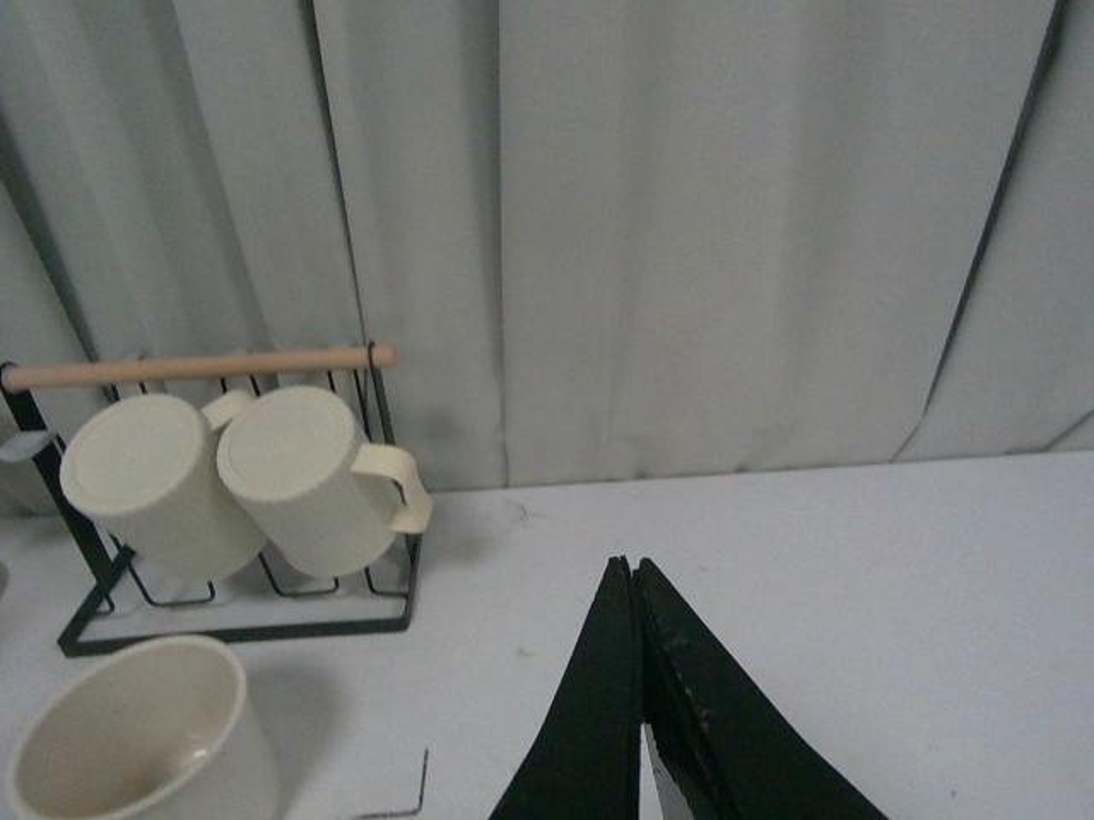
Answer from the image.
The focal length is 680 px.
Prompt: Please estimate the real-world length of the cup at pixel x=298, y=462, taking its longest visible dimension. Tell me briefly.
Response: It's 11.6 centimeters long.

